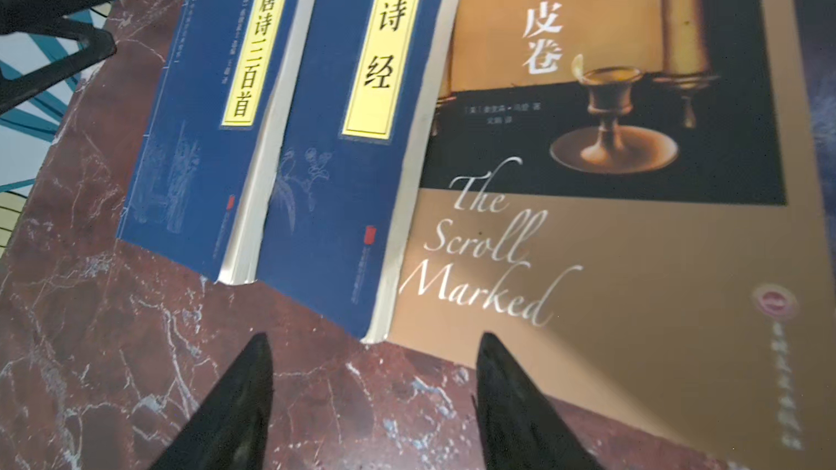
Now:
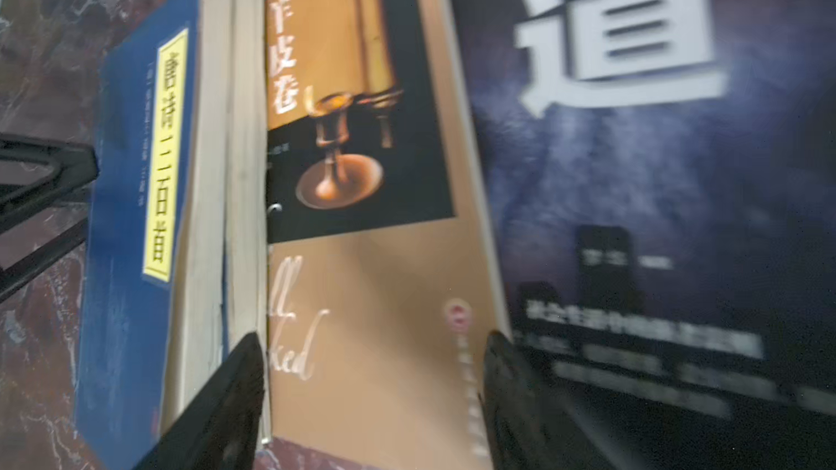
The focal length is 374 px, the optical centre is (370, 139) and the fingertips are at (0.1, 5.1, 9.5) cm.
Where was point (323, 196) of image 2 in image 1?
[589, 160]
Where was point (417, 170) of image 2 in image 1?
[730, 154]
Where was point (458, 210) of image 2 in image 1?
[789, 200]
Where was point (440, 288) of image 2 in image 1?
[751, 272]
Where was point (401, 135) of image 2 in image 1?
[709, 118]
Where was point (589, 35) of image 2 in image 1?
out of view
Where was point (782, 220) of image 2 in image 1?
out of view
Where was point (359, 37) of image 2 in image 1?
[661, 19]
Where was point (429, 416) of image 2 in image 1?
[724, 395]
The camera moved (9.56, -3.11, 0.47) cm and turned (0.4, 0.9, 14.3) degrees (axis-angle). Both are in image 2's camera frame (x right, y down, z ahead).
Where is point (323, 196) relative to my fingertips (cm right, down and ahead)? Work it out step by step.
In image 1: (589, 160)
Lens distortion: small
With the camera's turn undone = (589, 160) rotated by (-0.4, -0.9, -14.3) degrees = (580, 109)
Shift in x = 580 - 323 = 257 px
Pixels from centre = 580 - 370 = 210 px
Depth = (focal length * move right - pixels from centre * move ahead) / shift = (374 * 9.56 - 210 * 0.47) / 257 = (3575.44 - 98.7) / 257 = 3476.74 / 257 = 13.5 cm
Right of the camera ≈ -1.7 cm
Down from the camera ≈ 1.9 cm
From the fingertips = (right, down, depth) - fingertips = (-1.7, 1.9, 13.5) - (0.1, 5.1, 9.5) = (-1.8, -3.2, 4.0) cm
If I closed now, would that point be between the fingertips? no
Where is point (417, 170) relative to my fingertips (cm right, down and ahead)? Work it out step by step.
In image 1: (730, 154)
Lens distortion: small
With the camera's turn undone = (730, 154) rotated by (-0.4, -0.9, -14.3) degrees = (712, 69)
Shift in x = 712 - 417 = 295 px
Pixels from centre = 712 - 370 = 342 px
Depth = (focal length * move right - pixels from centre * move ahead) / shift = (374 * 9.56 - 342 * 0.47) / 295 = (3575.44 - 160.74) / 295 = 3414.7 / 295 = 11.6 cm
Right of the camera = (x - centre x) * depth / focal length = (417 - 370) * 11.6 / 374 = 1.5 cm
Down from the camera = (y - centre y) * depth / focal length = (170 - 139) * 11.6 / 374 = 1.0 cm
From the fingertips = (right, down, depth) - fingertips = (1.5, 1.0, 11.6) - (0.1, 5.1, 9.5) = (1.4, -4.1, 2.1) cm
If I closed now, would that point be between the fingertips? no
